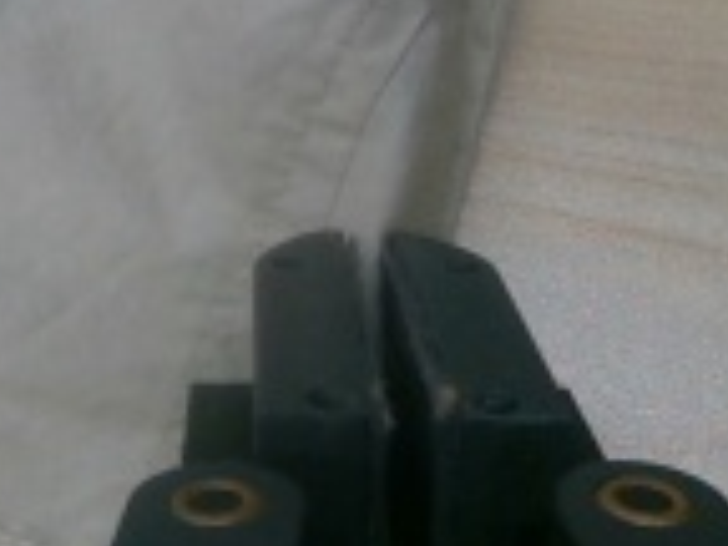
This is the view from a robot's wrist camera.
Query: Where along the depth axis is the spot at pixel 255,139, counting from the camera? No need to be exact.
Result: The depth is 11 cm.
Query: What distance is there between the spot at pixel 230,7 and the spot at pixel 604,321? No need to be exact.
Result: ~5 cm
Query: How distant is the spot at pixel 396,432 from the spot at pixel 437,462? No need to be exact.
Result: It's about 1 cm.
Query: Estimate depth: the spot at pixel 599,32. No need to be exact.
Result: 13 cm, roughly.
Query: which one closer to camera, the spot at pixel 437,462 or the spot at pixel 406,98?
Result: It looks like the spot at pixel 437,462 is nearer.
Query: Tell me the distance from the viewpoint to the spot at pixel 396,432. No need to be exact.
Result: 8 cm.
Query: What is the depth value of the spot at pixel 604,321? No need to be exact.
Result: The depth is 12 cm.
Query: Estimate depth: the spot at pixel 230,7. No need to be exact.
Result: Around 11 cm.
